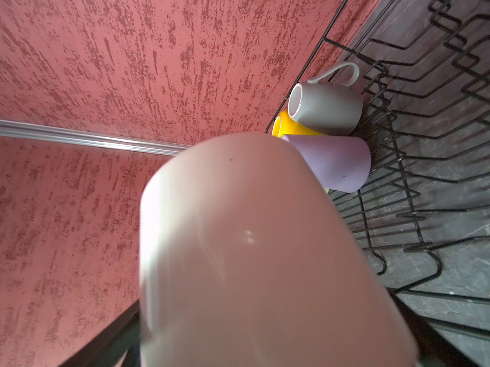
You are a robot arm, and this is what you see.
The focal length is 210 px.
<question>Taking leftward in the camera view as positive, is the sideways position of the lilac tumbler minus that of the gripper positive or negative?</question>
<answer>Negative.</answer>
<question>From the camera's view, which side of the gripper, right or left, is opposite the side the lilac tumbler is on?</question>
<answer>Left.</answer>
